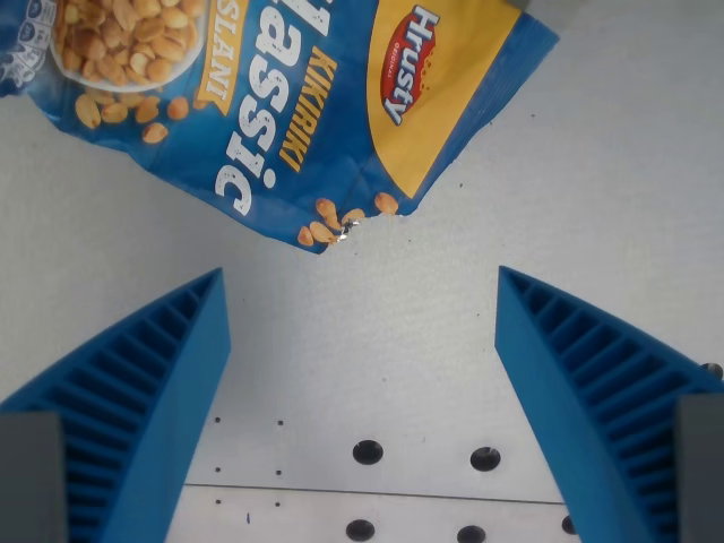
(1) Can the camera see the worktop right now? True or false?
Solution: True
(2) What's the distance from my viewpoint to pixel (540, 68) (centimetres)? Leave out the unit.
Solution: 31.1
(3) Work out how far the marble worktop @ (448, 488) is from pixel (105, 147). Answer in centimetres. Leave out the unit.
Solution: Not visible
